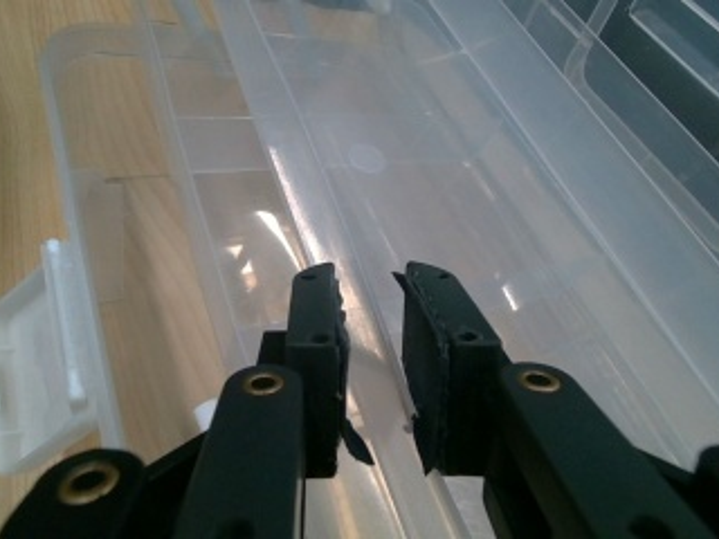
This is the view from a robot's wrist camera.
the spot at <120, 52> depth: 25.3cm
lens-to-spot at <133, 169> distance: 32.2cm
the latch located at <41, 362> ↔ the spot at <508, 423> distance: 17.5cm
